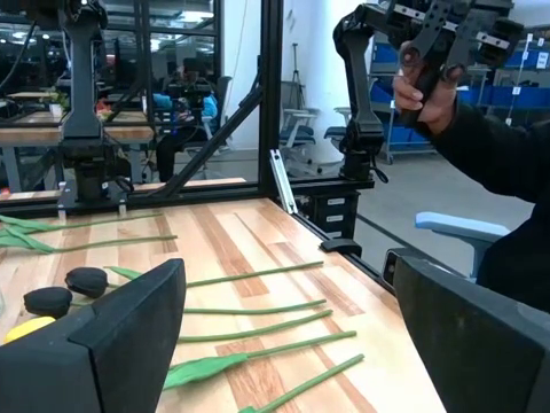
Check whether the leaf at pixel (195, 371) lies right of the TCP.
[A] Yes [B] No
B
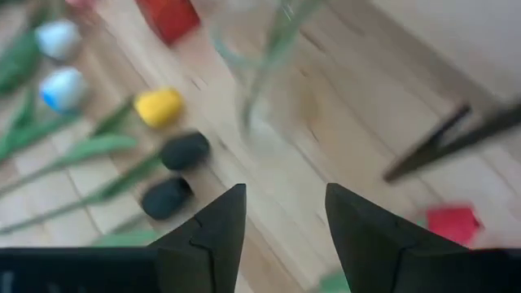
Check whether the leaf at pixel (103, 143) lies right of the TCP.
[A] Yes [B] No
B
